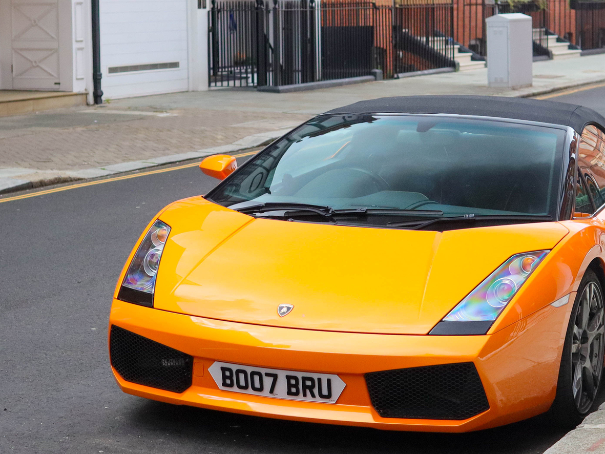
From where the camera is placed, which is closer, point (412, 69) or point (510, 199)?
point (510, 199)

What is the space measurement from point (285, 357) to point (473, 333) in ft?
2.34

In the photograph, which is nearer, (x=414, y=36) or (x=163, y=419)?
(x=163, y=419)

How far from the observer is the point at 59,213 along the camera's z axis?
12554 mm

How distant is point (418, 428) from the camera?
220 inches

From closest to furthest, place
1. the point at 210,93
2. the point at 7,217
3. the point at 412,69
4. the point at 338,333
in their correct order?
the point at 338,333, the point at 7,217, the point at 210,93, the point at 412,69

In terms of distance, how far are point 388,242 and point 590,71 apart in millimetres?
27901

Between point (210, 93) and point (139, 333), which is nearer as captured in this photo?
point (139, 333)

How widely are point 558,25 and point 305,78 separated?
17634mm

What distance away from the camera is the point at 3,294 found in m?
8.93

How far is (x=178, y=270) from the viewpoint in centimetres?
608

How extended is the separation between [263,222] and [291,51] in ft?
68.4

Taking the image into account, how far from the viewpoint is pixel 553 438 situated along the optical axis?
609cm

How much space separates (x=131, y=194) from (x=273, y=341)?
27.4 ft

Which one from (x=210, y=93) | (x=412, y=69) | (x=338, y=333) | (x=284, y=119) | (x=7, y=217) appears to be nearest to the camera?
(x=338, y=333)

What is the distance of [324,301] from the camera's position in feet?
18.7

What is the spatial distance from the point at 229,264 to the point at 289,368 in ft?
2.09

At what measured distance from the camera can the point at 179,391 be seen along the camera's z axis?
589 centimetres

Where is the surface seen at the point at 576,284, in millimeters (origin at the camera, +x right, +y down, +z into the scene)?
(1116, 232, 5997)

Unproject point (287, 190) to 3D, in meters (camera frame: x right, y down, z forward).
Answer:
(-0.07, -0.17, 6.77)

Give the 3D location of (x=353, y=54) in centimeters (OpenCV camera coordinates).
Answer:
(102, -346, 2919)

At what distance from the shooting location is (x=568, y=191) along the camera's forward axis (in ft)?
21.4

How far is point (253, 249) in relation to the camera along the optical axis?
20.1ft
